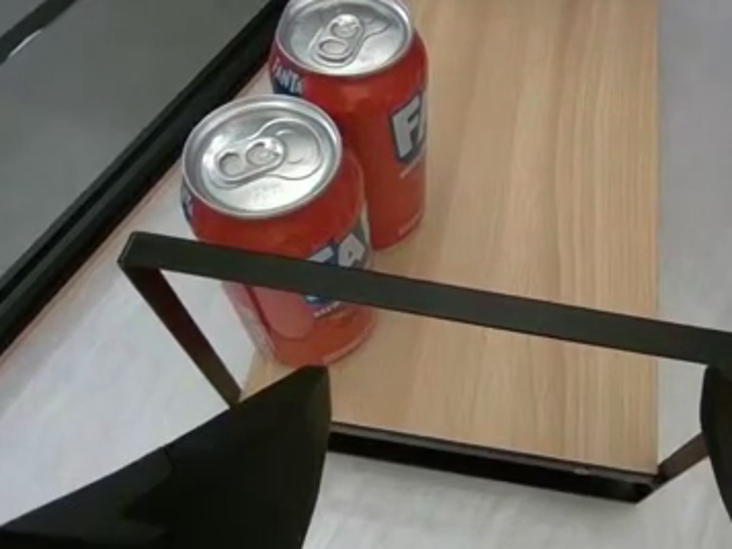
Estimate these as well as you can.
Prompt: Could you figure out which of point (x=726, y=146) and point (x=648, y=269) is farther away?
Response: point (x=726, y=146)

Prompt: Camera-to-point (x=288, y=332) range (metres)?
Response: 0.287 m

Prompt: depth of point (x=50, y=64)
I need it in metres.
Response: 1.824 m

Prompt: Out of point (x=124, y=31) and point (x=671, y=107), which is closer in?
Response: point (x=671, y=107)

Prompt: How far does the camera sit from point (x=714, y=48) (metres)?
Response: 0.479 m

